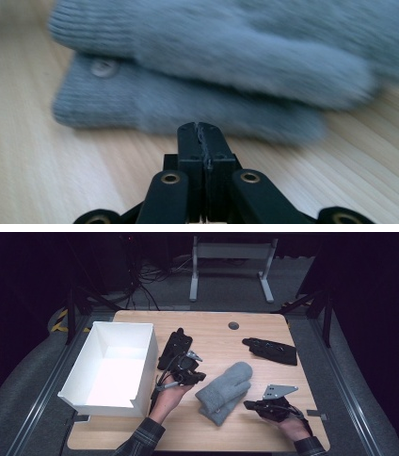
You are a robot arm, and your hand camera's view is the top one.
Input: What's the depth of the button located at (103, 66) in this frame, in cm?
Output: It's roughly 15.5 cm from the lens.
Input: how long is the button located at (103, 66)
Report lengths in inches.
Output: Looks like 0.8 in.
